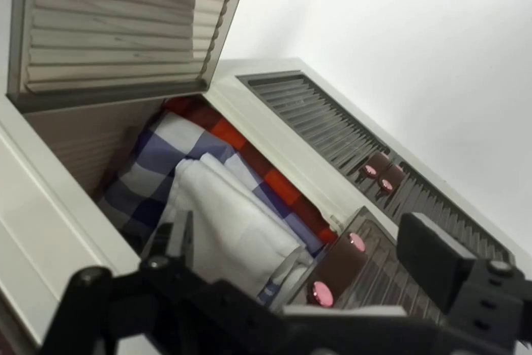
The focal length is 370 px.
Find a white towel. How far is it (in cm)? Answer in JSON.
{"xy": [244, 243], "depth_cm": 37.3}
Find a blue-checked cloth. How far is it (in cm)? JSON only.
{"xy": [174, 140], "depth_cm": 41.4}
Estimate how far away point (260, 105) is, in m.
0.453
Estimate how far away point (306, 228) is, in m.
0.368
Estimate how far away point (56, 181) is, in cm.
21.2
